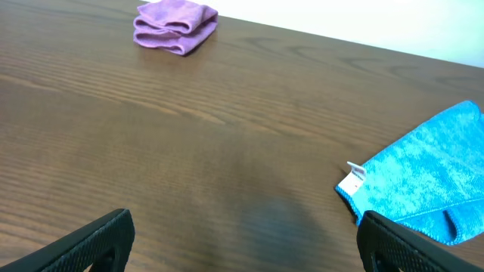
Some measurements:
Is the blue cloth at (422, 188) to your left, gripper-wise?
No.
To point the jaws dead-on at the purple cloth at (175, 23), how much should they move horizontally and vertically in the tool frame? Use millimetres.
Left 113 millimetres / up 63 millimetres.
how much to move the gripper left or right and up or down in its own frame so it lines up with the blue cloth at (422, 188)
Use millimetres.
Right 212 millimetres / down 111 millimetres.
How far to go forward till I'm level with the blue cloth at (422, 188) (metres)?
Around 0.162 metres.
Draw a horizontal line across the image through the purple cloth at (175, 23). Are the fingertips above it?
No.
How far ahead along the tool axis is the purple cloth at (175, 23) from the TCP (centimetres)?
Around 37.3 centimetres.
